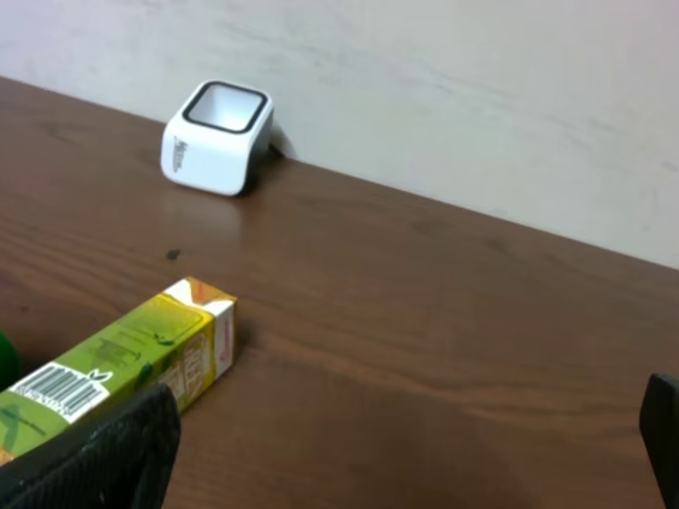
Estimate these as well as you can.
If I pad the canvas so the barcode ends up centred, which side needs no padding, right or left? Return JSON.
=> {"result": "right"}
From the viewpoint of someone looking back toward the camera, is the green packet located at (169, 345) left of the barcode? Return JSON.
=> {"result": "yes"}
